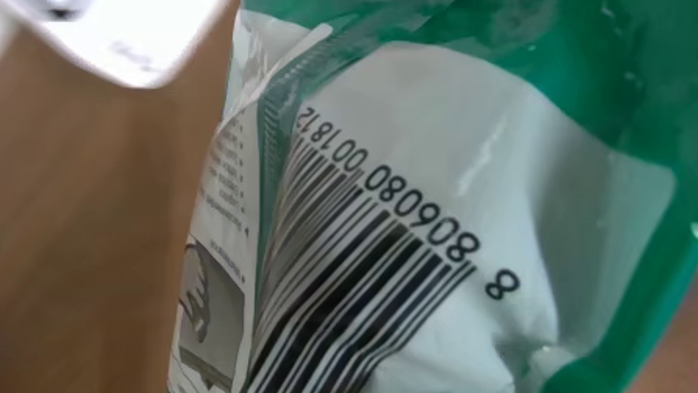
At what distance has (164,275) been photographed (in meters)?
0.317

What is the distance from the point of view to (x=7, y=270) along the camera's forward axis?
0.360m

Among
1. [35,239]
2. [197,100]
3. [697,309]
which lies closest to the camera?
[697,309]

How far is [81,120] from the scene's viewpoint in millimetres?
345

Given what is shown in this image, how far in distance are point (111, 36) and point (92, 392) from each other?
23.6 centimetres

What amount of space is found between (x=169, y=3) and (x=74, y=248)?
7.18 inches

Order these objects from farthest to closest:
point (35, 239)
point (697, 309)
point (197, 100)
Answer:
1. point (35, 239)
2. point (197, 100)
3. point (697, 309)

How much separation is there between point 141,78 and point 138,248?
4.37 inches

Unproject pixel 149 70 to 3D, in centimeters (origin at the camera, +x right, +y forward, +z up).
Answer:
(-12.8, 31.5, 8.0)

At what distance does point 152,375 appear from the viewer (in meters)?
0.315

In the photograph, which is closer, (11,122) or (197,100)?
(197,100)

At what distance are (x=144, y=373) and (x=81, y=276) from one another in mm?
83

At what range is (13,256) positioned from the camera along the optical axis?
359 millimetres

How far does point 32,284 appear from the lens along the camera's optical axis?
35.2 centimetres

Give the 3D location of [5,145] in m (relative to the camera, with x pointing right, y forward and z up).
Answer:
(-0.266, 0.368, 0.040)

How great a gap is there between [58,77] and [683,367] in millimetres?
413

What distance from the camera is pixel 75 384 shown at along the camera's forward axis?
334mm

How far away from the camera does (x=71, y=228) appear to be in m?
0.343

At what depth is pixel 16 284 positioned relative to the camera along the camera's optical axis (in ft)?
1.170

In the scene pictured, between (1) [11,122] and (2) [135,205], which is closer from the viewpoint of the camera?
(2) [135,205]

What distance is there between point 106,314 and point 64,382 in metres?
0.065

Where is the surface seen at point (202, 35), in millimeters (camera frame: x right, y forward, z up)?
(-94, 320, 103)

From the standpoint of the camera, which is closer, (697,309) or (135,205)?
(697,309)
